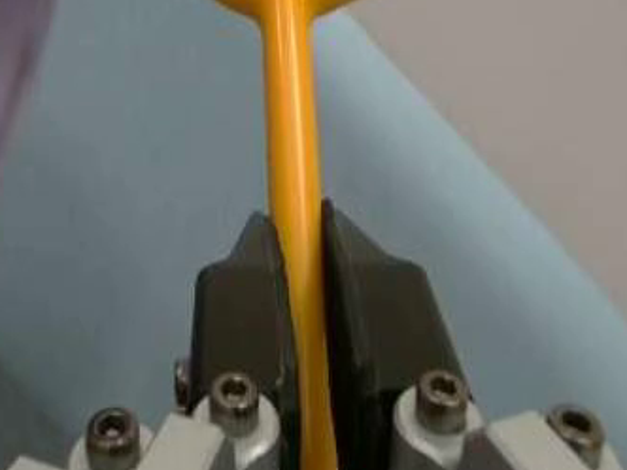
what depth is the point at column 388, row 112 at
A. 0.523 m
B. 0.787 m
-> A
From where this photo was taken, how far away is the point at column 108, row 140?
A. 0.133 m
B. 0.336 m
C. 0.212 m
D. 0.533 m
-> D
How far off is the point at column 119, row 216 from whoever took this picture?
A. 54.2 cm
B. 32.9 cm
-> A
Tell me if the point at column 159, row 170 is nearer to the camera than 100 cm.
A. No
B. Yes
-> B
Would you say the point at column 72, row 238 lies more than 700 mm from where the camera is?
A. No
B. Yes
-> A
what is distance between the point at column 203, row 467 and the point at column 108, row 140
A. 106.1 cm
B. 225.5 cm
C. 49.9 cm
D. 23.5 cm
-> C
